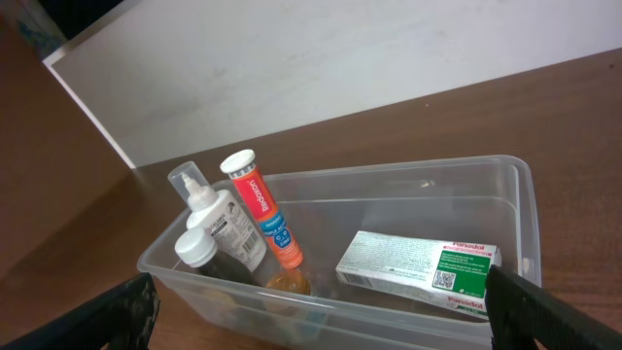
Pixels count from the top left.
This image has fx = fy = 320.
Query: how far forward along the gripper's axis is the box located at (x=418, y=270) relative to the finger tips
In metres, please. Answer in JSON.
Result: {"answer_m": 0.120}
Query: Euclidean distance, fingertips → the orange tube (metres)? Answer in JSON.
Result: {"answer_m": 0.230}
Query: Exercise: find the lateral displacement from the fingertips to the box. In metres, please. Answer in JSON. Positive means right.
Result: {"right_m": 0.085}
